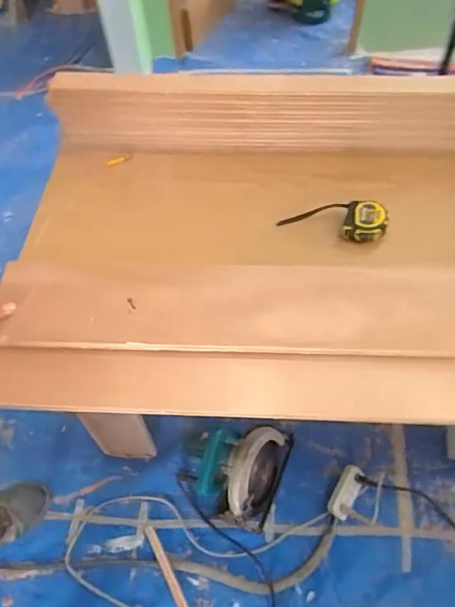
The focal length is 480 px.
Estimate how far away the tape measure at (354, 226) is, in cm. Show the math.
Edges: (277, 222), (388, 222)
Physical span: about 18.9 cm
Span in the image = 388 - 277 = 111 px
Distance from the camera = focal length * physical span / span in the image = 480 * 18.9 / 111 = 81.7 cm
